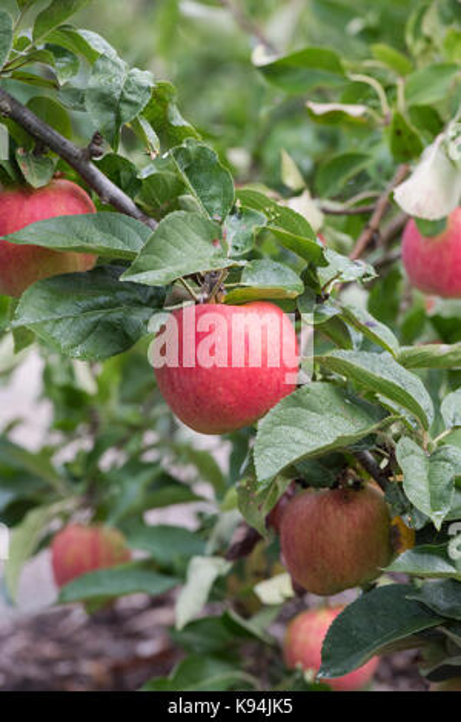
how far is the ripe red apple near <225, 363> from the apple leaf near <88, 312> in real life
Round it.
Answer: The ripe red apple near <225, 363> lies at a distance from the apple leaf near <88, 312> of about 0.08 m.
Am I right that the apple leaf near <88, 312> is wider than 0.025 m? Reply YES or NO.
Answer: YES
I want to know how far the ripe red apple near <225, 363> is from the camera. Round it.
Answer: The distance from the camera to the ripe red apple near <225, 363> is 0.67 m.
